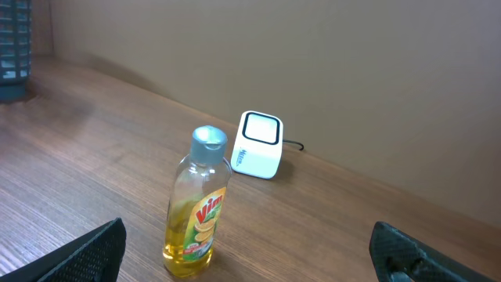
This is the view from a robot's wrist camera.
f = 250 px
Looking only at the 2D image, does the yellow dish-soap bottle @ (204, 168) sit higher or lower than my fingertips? higher
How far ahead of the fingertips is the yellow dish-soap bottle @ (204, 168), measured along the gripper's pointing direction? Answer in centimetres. 12.3
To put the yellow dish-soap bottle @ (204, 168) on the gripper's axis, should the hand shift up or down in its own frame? down
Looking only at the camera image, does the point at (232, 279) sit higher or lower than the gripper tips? lower
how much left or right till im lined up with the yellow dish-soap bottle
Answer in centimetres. 3.9 to the left
